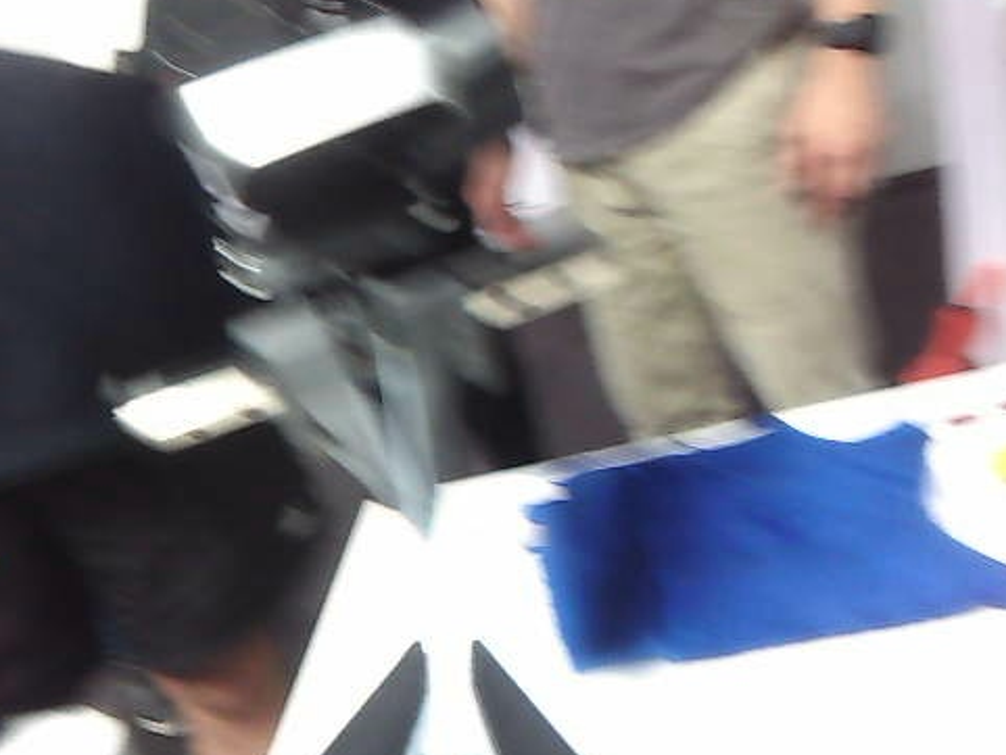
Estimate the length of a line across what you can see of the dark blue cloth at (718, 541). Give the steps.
True size ≈ 18.4 cm
Opposite edges: (546, 569), (923, 508)
Apparent size = √((923 − 546)² + (569 − 508)²) = 382 px
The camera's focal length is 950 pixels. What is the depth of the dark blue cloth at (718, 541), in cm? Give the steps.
Depth = focal length × true size ÷ apparent size = 950 × 18.4 ÷ 382 = 45.8 cm
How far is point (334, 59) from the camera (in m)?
0.249
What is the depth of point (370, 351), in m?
0.275
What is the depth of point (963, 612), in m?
0.393
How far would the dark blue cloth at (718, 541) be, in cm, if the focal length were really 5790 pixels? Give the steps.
Depth = focal length × true size ÷ apparent size = 5790 × 18.4 ÷ 382 = 278.9 cm
